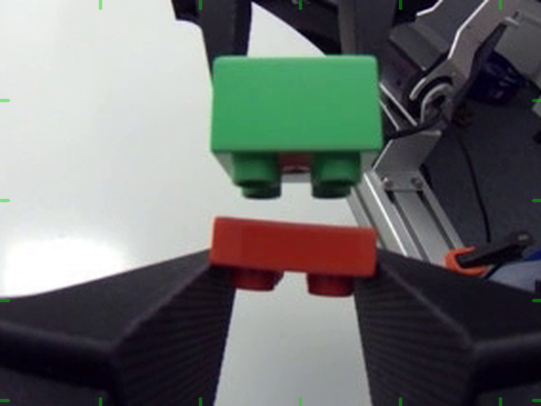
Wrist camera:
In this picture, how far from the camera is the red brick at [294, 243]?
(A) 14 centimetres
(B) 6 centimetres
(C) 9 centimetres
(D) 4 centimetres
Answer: (C) 9 centimetres
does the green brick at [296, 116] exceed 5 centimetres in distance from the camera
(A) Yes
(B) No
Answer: (A) Yes
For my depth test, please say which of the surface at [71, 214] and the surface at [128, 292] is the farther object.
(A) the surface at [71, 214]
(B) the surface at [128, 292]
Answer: (A) the surface at [71, 214]
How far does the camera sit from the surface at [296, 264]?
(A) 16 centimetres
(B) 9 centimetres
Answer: (B) 9 centimetres
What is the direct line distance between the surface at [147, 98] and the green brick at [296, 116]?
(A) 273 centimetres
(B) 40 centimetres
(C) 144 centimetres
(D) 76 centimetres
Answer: (B) 40 centimetres
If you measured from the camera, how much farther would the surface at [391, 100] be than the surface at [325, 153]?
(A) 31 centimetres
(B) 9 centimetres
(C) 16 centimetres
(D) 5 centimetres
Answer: (A) 31 centimetres
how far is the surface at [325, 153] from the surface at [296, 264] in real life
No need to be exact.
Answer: 3 centimetres.
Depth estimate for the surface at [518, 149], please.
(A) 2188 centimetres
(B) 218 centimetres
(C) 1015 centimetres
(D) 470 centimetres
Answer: (B) 218 centimetres
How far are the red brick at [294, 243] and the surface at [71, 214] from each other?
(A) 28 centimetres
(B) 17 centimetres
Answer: (A) 28 centimetres
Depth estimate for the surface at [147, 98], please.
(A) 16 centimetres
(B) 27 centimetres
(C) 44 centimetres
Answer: (C) 44 centimetres
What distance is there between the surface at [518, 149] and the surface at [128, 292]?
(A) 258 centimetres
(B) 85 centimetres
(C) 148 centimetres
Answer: (A) 258 centimetres
